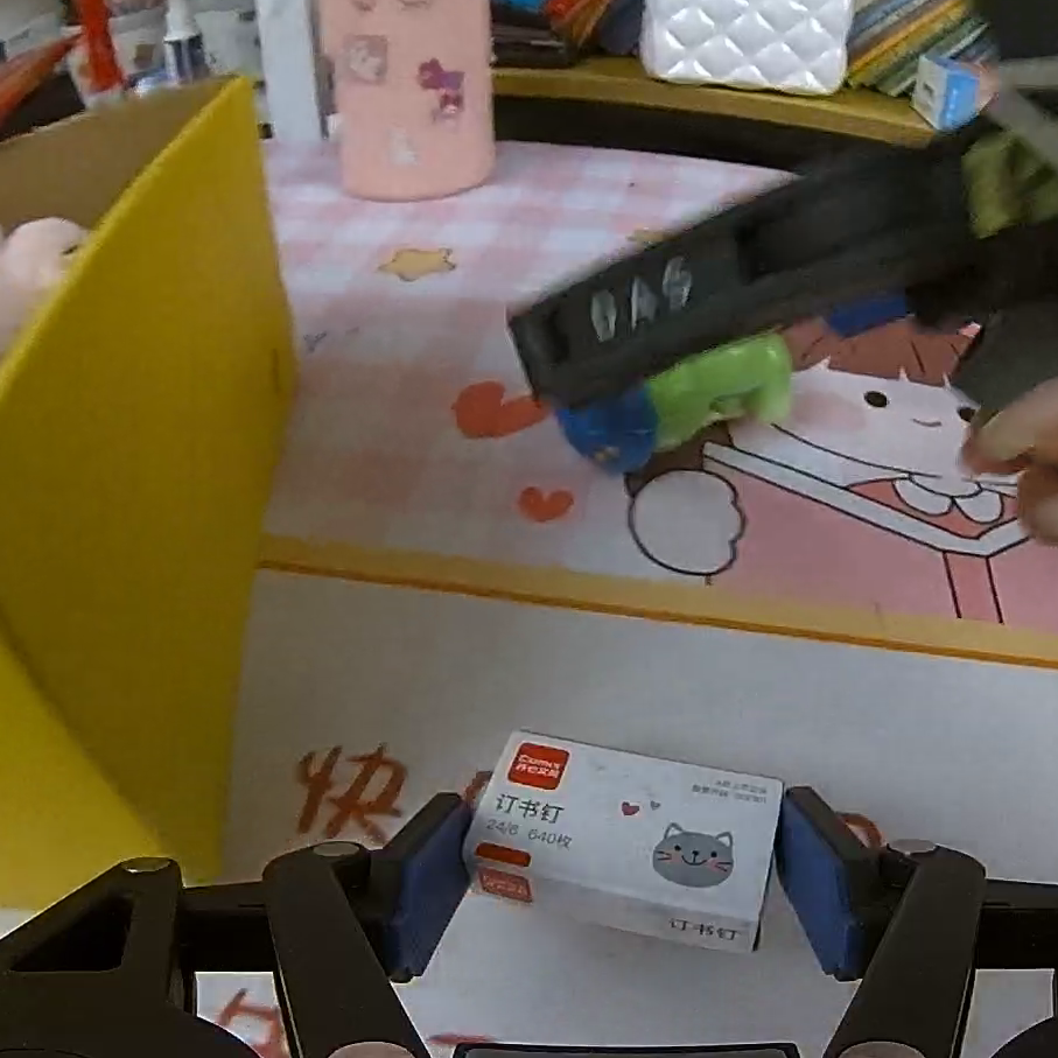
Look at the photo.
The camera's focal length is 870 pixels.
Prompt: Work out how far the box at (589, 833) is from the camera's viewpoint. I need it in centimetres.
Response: 13.7 cm

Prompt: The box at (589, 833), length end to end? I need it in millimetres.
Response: 49 mm

